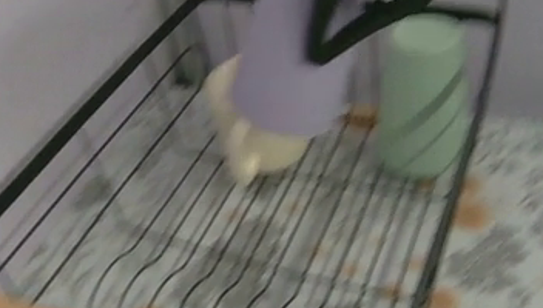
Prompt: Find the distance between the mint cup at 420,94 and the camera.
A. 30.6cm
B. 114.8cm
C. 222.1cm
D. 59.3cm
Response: D.

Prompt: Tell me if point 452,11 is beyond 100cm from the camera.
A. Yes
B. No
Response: B.

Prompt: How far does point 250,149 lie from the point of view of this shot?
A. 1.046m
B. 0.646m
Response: B.

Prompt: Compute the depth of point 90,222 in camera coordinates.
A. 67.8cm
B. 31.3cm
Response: A.

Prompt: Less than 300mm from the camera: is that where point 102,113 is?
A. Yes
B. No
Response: B.

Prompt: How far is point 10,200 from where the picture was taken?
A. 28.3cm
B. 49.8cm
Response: B.

